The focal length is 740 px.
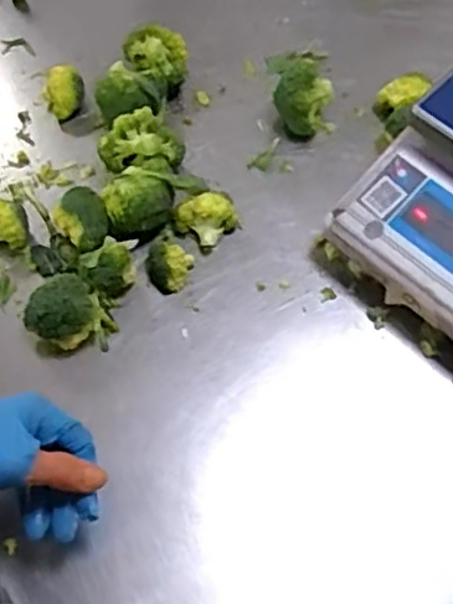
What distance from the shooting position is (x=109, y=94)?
649mm

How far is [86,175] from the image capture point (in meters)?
0.668

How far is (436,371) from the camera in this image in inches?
23.86

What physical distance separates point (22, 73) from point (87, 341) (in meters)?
0.296

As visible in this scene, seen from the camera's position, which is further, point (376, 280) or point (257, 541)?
point (376, 280)

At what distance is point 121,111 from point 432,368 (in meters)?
0.345

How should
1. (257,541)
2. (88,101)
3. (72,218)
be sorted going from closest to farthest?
1. (257,541)
2. (72,218)
3. (88,101)

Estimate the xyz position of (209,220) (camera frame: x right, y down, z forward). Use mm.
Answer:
(-16, -69, 630)

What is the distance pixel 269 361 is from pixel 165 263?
0.116 meters

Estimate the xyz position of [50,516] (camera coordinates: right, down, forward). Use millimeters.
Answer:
(-118, 144, 486)

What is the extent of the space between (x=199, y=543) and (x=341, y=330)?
205mm

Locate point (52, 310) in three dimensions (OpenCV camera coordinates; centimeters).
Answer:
(-13.4, 0.7, 56.0)

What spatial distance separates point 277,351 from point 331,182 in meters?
0.169

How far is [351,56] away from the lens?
74.9 cm

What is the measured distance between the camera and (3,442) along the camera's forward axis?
436mm

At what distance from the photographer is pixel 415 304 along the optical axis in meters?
0.592

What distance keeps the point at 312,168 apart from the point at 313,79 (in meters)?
0.076

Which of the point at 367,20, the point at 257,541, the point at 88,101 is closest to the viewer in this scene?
the point at 257,541

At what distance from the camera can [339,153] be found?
2.270 feet

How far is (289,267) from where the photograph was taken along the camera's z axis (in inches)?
25.13

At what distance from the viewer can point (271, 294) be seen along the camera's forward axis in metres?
0.632

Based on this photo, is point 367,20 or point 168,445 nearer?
point 168,445

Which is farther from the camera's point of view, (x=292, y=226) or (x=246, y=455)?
(x=292, y=226)
